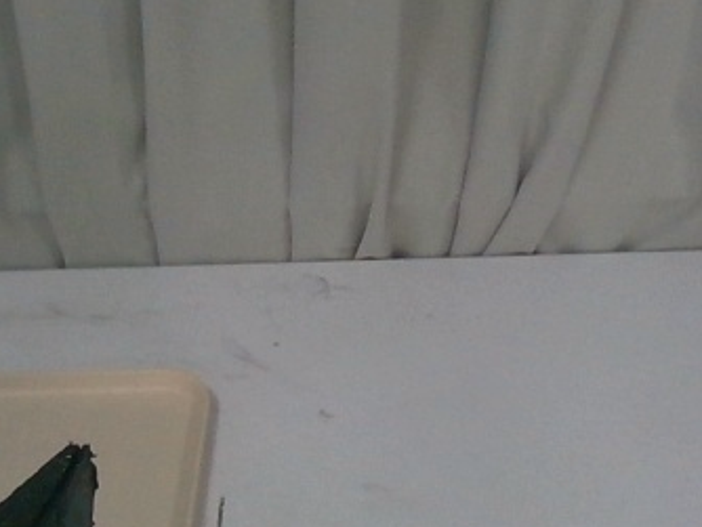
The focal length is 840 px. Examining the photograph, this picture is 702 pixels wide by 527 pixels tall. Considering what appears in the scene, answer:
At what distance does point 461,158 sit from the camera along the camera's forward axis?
1.964 feet

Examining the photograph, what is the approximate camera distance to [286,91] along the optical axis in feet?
1.824

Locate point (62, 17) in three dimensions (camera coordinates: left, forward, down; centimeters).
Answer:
(17.6, 50.3, -15.0)

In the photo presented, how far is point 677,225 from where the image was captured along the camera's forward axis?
2.112ft

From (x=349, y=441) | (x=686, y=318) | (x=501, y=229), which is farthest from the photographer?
(x=501, y=229)

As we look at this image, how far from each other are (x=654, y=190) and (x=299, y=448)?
1.078ft

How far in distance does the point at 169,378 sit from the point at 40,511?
1.450ft

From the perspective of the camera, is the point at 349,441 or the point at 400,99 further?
the point at 400,99

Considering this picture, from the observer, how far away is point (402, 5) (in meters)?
0.511

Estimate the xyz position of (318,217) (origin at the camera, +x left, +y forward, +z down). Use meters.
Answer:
(0.024, 0.619, -0.034)

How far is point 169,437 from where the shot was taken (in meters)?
0.480

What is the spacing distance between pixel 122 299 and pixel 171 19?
8.19 inches

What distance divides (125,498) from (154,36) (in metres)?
0.275

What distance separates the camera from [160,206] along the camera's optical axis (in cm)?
60.3

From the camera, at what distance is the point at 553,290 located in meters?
0.616

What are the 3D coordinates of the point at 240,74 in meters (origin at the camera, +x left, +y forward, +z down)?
(0.072, 0.543, -0.123)

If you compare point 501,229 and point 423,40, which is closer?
point 423,40

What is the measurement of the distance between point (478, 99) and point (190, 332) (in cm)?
25.1

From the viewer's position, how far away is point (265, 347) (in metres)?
0.556

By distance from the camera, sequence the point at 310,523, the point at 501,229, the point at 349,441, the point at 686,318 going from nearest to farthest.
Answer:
1. the point at 310,523
2. the point at 349,441
3. the point at 686,318
4. the point at 501,229

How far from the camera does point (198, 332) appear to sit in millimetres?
570

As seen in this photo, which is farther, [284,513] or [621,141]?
[621,141]
